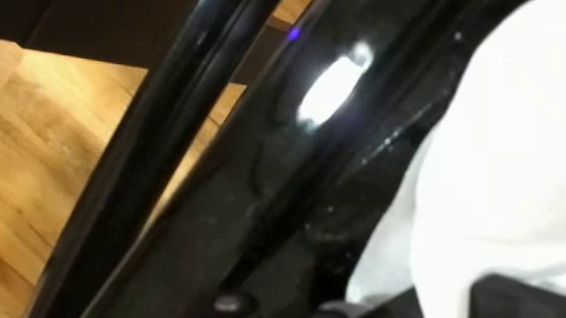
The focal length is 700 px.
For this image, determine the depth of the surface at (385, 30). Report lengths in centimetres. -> Roughly 15.5 centimetres
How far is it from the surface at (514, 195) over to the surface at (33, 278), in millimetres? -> Roughly 1300 millimetres
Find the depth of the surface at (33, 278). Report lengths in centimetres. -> Roughly 131.4 centimetres
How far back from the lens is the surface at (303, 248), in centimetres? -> Roughly 16.7 centimetres
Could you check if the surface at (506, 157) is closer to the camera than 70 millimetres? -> No
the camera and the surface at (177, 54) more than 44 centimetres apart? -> No
